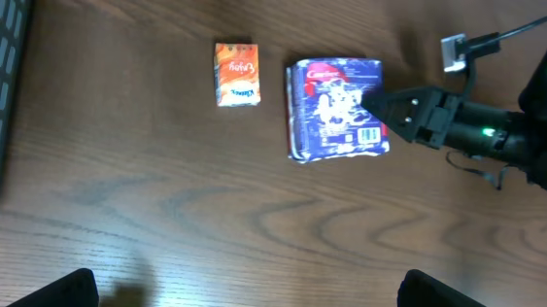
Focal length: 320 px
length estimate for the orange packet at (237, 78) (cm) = 7.6
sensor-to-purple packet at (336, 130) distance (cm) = 40.3
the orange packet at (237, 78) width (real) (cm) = 5.3
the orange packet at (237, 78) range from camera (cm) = 38.9
